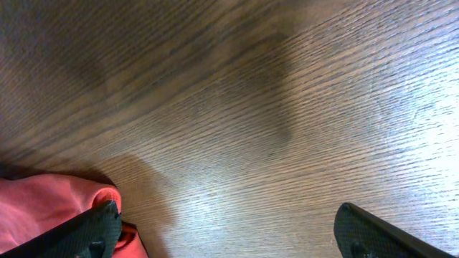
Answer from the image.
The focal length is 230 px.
jaw tip to the shirt at x=43, y=208 distance - 20 centimetres
